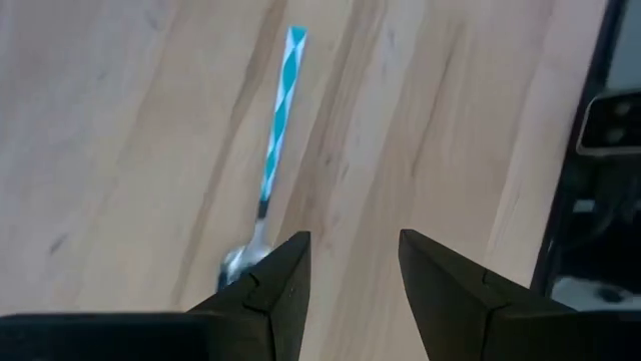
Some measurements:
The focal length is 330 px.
- Work out how much the end effector should move sideways and vertically to point at the teal-and-white striped handle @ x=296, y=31. Report lengths in inches.
= 1.0 to the left and 2.9 up
- How much farther forward along the tool axis is the teal-and-white striped handle than the fingertips? Report lengths in inches.
= 4.6
